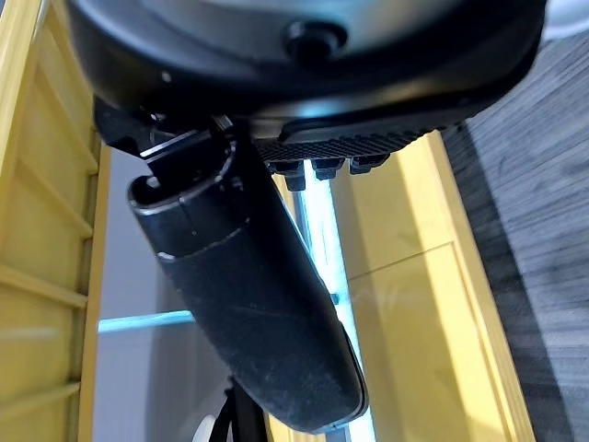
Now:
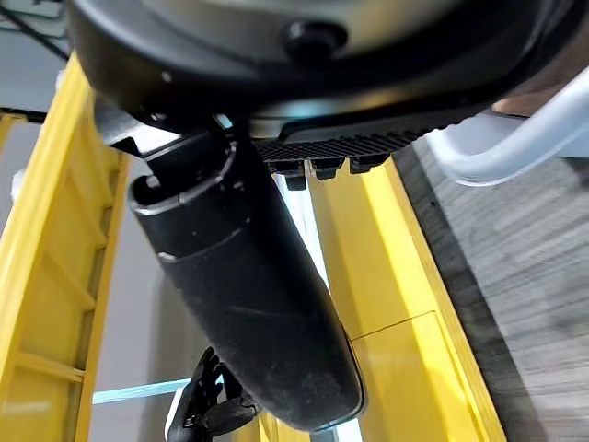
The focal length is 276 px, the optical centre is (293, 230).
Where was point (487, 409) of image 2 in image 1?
[498, 341]
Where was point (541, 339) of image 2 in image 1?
[566, 274]
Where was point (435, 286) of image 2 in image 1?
[456, 218]
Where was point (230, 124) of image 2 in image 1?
on the gripper
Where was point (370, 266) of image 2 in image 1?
[383, 200]
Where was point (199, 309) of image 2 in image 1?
on the gripper
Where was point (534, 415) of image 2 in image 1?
[545, 350]
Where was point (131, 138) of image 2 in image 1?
on the gripper
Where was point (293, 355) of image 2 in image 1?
on the gripper
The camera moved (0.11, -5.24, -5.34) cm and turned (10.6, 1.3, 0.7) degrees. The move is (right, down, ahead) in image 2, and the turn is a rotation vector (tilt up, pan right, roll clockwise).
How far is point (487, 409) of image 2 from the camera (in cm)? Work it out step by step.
Match in image 1: (498, 341)
Lens distortion: small
With the camera's turn undone = (498, 341) rotated by (-10.6, -1.3, -0.7) degrees = (510, 400)
Parallax in x = 510 - 487 = 23 px
Pixels from centre = 510 - 293 = 217 px
Depth = (focal length · move right - pixels from centre · move ahead) / parallax = (276 · 0.11 - 217 · (-5.34)) / 23 = (30.36 - (-1158.78)) / 23 = 1189.14 / 23 = 51.7 cm
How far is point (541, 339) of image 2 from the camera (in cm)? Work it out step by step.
Match in image 1: (566, 274)
Lens distortion: small
With the camera's turn undone = (566, 274) rotated by (-10.6, -1.3, -0.7) degrees = (567, 323)
Parallax in x = 567 - 541 = 26 px
Pixels from centre = 567 - 293 = 274 px
Depth = (focal length · move right - pixels from centre · move ahead) / parallax = (276 · 0.11 - 274 · (-5.34)) / 26 = (30.36 - (-1463.16)) / 26 = 1493.52 / 26 = 57.4 cm
